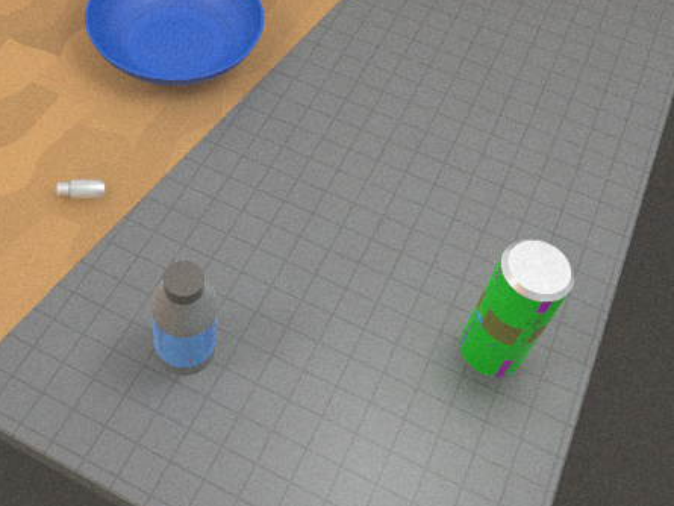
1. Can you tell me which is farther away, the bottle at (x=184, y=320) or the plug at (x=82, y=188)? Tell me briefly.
The plug.
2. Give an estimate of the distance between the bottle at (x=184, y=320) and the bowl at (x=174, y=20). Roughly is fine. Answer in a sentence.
I'd say 16 inches.
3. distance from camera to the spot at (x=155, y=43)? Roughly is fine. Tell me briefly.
Close to 36 inches.
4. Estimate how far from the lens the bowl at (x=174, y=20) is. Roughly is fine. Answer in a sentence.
It's roughly 37 inches from the lens.
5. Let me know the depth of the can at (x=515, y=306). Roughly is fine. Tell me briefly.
26 inches from the camera.
